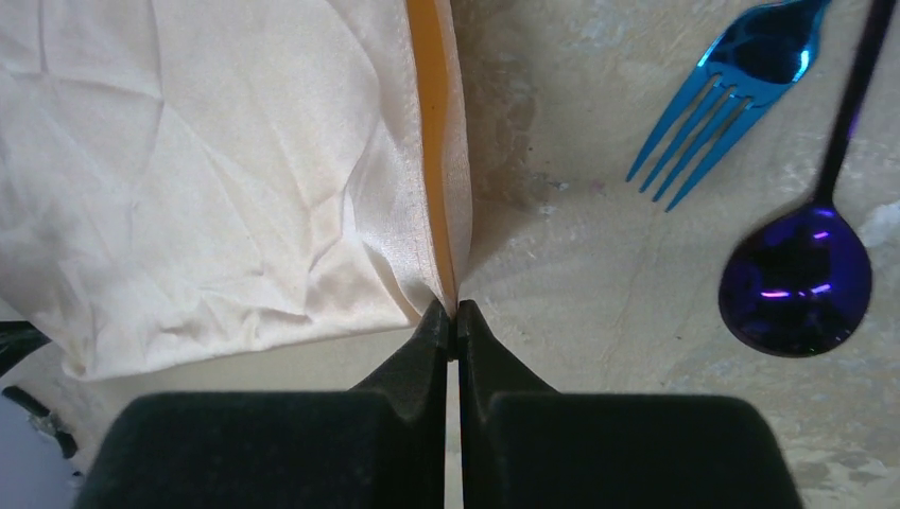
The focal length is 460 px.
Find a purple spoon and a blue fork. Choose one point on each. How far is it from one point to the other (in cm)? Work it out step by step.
Purple spoon: at (799, 280), depth ≈ 14.6 cm
Blue fork: at (733, 89), depth ≈ 13.0 cm
Gap across the image ≈ 6.3 cm
Depth gap = 14.6 - 13.0 = 1.6 cm
Distance = √(gap across the image² + depth gap²) = √(6.3² + 1.6²) = 6.5 cm
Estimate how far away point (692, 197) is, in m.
0.151
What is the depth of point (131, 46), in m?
0.210
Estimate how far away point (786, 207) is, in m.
0.141
